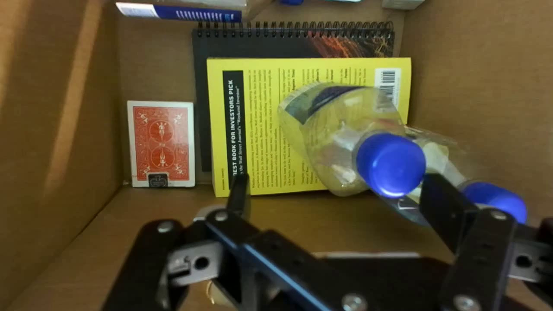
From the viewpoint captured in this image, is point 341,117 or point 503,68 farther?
point 503,68

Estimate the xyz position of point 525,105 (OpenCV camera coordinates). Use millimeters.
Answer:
(167, -34, 214)

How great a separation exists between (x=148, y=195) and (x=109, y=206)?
0.04 m

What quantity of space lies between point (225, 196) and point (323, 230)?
0.376 feet

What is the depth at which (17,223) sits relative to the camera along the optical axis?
170 mm

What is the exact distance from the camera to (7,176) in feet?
0.53

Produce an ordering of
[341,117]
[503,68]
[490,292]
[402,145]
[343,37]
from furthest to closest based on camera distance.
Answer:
1. [343,37]
2. [503,68]
3. [341,117]
4. [402,145]
5. [490,292]

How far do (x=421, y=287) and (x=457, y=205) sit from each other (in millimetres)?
60

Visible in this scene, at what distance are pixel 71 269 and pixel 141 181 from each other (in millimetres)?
152

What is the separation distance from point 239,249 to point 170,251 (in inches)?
0.84

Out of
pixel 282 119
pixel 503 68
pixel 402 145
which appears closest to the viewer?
pixel 402 145

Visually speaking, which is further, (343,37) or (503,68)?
(343,37)

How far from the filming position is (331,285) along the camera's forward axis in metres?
0.07

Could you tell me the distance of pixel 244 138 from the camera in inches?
12.57

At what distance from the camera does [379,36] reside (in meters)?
0.35

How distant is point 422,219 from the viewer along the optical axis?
0.724 feet

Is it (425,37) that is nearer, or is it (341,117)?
(341,117)

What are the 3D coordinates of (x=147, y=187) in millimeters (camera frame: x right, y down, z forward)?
(-142, 34, 345)

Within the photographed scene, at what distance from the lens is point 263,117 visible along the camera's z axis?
0.32 meters

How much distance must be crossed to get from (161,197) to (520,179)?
30.3cm

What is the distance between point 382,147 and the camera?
0.501ft

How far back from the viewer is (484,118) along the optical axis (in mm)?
248

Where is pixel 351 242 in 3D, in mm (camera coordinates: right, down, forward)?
(56, 67, 246)
